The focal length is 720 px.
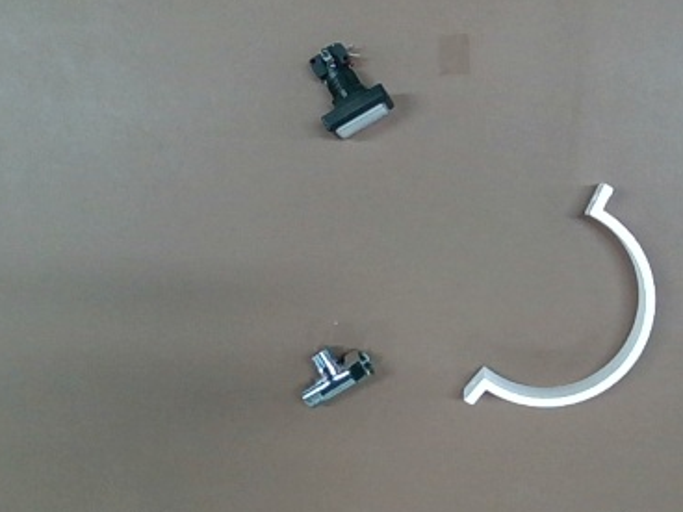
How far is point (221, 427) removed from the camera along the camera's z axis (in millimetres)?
600

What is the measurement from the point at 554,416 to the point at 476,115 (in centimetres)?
24.3

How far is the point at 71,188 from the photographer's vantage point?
600 millimetres

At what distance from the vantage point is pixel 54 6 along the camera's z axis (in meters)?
0.586

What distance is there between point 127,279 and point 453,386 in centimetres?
27.5

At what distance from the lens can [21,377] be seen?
2.049ft

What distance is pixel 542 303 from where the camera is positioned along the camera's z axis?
0.546 metres

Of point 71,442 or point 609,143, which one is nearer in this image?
point 609,143

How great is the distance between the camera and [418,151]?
0.550 m

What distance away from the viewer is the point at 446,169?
54.8cm

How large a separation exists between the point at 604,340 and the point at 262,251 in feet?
0.908

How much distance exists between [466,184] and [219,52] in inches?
8.45

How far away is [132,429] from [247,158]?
0.243 metres

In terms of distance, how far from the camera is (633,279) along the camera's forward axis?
0.531 m

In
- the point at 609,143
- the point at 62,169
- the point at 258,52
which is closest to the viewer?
the point at 609,143

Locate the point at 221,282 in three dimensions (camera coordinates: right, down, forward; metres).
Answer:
(-0.093, 0.021, 0.587)

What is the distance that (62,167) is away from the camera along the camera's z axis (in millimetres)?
599

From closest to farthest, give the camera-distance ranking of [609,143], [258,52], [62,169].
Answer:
1. [609,143]
2. [258,52]
3. [62,169]

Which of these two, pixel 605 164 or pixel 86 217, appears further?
pixel 86 217

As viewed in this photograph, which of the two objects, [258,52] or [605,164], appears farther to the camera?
[258,52]

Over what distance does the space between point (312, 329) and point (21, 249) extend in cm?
24.4

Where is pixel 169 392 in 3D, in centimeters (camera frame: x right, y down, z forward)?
(-13.7, 11.1, 60.4)

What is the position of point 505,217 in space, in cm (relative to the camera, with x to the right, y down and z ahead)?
(12.7, -2.9, 54.4)
